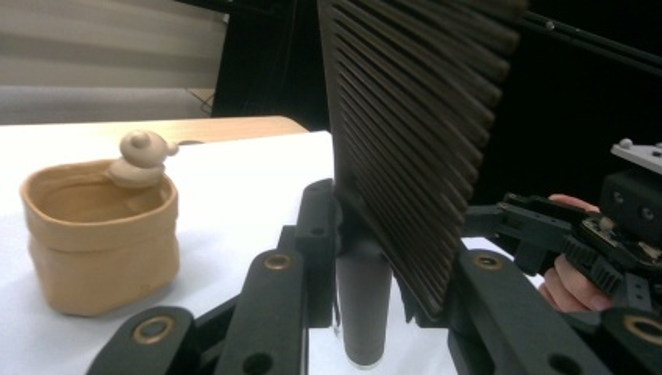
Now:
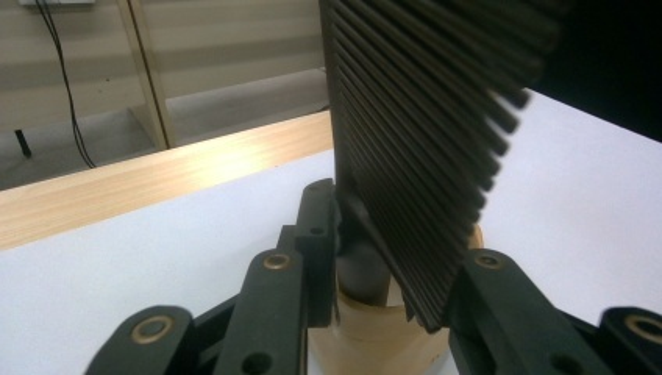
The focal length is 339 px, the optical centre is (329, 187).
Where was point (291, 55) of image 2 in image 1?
[153, 70]
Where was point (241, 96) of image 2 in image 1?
[89, 100]
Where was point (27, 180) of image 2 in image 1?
out of view
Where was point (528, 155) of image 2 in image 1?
[300, 176]
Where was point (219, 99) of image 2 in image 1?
[59, 98]
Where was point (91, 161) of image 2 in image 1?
out of view
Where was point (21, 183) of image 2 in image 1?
out of view
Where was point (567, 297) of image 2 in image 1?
hidden
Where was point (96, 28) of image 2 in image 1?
out of view
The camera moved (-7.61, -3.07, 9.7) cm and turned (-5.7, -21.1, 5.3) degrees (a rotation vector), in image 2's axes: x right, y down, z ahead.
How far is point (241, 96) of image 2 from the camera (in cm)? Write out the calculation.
Match in image 1: (89, 100)
Lens distortion: small
Without the rotation = (89, 100) rotated by (5.7, 21.1, -5.3) degrees = (233, 95)
Parallax in x = 233 − 241 = -8 px, too small to triangulate
Depth ≈ 168.1 cm
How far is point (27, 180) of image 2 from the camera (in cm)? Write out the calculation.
Match in image 1: out of view, so can't triangulate
Depth ≈ 120.0 cm
